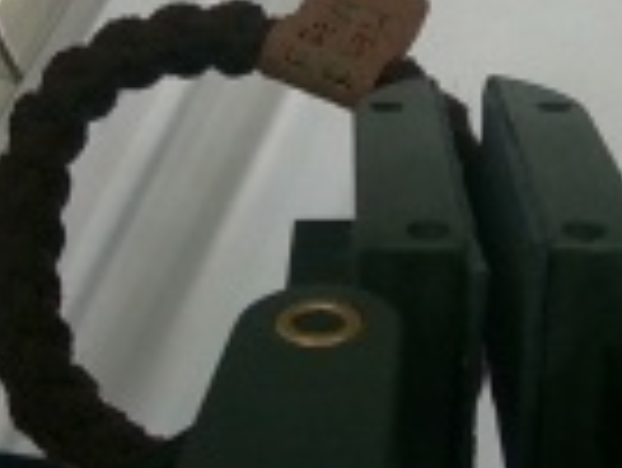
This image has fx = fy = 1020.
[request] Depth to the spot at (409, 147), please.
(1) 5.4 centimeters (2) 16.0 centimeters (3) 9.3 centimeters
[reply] 3
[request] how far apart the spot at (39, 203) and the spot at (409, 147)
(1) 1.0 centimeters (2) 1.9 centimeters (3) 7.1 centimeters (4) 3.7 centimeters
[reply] 4
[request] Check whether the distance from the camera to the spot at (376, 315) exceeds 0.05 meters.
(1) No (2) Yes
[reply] 2
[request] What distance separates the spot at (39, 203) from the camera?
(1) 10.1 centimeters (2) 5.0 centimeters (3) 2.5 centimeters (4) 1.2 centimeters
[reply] 1
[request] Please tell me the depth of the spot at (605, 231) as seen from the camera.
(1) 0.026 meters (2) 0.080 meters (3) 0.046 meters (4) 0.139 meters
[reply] 2
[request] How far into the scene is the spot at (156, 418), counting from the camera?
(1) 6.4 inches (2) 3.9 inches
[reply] 1
